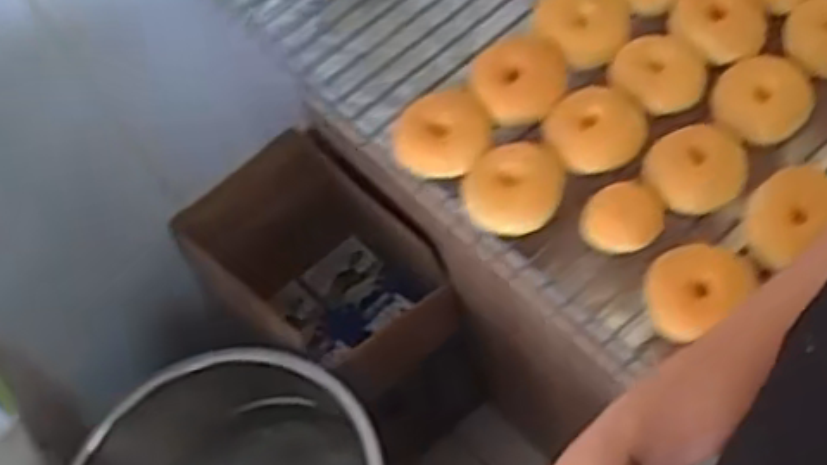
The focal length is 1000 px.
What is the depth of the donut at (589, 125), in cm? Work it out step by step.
Opposite edges: (541, 130), (648, 130)
True span ≈ 7.6 cm
Apparent span = 648 - 541 = 107 px
Depth = focal length × true span / apparent span = 1000 × 7.6 / 107 = 71.0 cm
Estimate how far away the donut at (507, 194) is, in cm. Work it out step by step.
Opposite edges: (461, 187), (565, 187)
True span ≈ 7.2 cm
Apparent span = 565 - 461 = 104 px
Depth = focal length × true span / apparent span = 1000 × 7.2 / 104 = 69.2 cm
